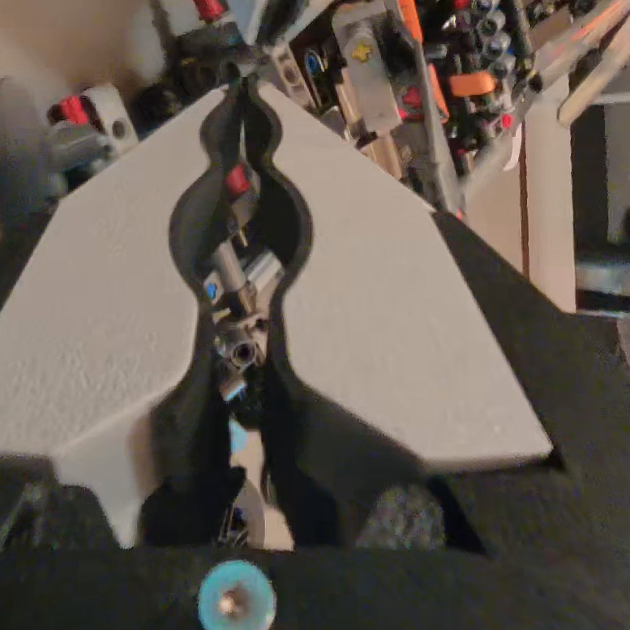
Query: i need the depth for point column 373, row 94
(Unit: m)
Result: Close to 0.167 m.
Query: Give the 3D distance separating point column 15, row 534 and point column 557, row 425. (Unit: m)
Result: 0.053 m
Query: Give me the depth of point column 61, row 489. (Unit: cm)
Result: 6.4 cm from the camera.
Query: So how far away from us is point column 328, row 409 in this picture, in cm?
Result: Maybe 7.4 cm.
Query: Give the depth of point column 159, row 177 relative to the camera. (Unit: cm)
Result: It's about 9.7 cm away.
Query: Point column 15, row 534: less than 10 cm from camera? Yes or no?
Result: yes
